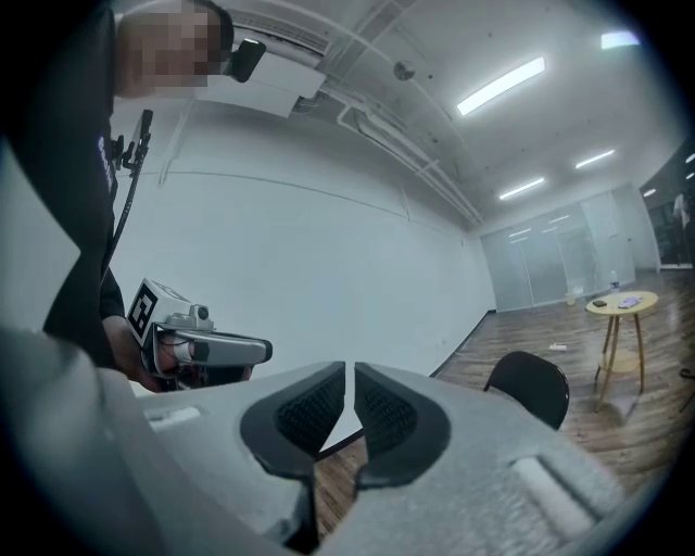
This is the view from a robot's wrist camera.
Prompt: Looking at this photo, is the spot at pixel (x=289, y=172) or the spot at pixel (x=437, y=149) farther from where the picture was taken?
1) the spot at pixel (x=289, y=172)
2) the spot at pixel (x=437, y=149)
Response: 2) the spot at pixel (x=437, y=149)

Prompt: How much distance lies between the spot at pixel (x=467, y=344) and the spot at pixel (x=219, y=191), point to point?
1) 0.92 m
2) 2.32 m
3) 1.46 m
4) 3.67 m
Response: 4) 3.67 m

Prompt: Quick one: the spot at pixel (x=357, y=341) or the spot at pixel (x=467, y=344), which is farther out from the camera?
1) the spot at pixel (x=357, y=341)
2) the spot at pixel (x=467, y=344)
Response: 2) the spot at pixel (x=467, y=344)

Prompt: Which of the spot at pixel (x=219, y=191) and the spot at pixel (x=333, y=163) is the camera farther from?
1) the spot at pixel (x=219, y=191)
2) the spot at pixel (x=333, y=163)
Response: 2) the spot at pixel (x=333, y=163)

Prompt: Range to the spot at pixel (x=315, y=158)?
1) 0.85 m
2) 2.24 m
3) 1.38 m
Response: 3) 1.38 m

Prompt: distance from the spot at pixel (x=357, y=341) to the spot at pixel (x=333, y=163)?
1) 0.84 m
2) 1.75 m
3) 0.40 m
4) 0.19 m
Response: 2) 1.75 m

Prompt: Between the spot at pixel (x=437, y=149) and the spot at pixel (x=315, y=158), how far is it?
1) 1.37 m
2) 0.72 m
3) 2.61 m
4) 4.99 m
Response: 3) 2.61 m

